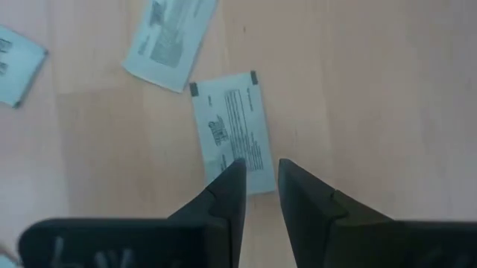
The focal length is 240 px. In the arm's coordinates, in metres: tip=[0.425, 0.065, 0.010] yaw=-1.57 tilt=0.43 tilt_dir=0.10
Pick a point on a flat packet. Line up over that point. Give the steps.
Flat packet: at (240, 152)
Going straight down, the gripper lands at: (259, 172)
Gap right in the picture ≈ -0.010 m
Gap up in the picture ≈ 0.010 m
Picture right, in the arm's axes = (cos(yaw), sin(yaw)) = (cos(-1.57), sin(-1.57)) = (0.001, -1.000)
Picture up, in the arm's axes = (-sin(yaw), cos(yaw)) = (1.000, 0.001)
Move = gap right × picture right + gap up × picture up = -0.010 × (0.001, -1.000) + 0.010 × (1.000, 0.001) = (0.010, 0.010) m
Target = tip + move = (0.425, 0.065) + (0.010, 0.010) = (0.435, 0.075) m
Length of the move = √(0.010² + 0.010²) = 0.014 m
Lined up before the move (within 0.02 m)? 0.014 < 0.02, so yes
